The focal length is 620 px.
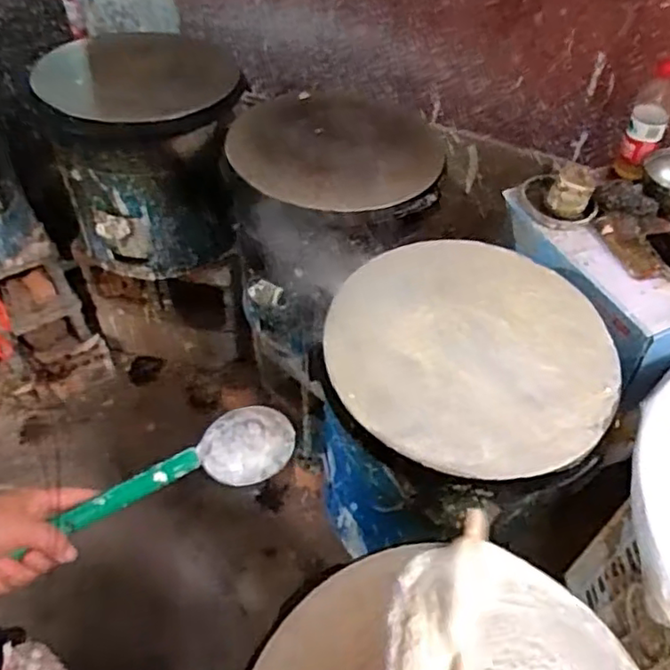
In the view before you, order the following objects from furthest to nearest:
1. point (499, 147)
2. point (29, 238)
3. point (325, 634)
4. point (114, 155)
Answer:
point (499, 147) > point (29, 238) > point (114, 155) > point (325, 634)

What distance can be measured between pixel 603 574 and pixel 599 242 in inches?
20.73

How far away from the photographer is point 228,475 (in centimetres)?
66.5

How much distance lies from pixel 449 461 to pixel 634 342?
1.356 ft

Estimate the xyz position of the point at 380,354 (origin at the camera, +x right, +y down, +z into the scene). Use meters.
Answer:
(0.059, 0.023, 0.777)

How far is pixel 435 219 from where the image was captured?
5.542ft

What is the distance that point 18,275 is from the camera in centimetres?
144.3

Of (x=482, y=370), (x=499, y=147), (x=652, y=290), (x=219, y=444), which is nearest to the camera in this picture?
(x=219, y=444)

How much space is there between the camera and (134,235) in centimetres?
126.4

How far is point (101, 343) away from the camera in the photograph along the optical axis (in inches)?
65.66

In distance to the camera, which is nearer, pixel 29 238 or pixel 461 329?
pixel 461 329

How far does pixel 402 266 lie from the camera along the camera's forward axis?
87.8 cm

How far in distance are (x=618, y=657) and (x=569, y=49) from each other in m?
1.163

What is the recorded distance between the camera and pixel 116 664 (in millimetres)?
1262

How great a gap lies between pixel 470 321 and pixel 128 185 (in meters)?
0.728

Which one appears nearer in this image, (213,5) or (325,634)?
(325,634)

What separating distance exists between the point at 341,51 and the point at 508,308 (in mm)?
1091

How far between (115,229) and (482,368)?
2.683 ft

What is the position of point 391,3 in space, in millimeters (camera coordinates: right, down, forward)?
(137, -814, 1428)

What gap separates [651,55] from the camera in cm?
116.0

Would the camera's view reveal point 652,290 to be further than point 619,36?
No

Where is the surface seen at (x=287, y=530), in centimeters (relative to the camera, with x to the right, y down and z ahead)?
(-10.3, 43.5, 147.2)

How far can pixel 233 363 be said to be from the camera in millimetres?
1696
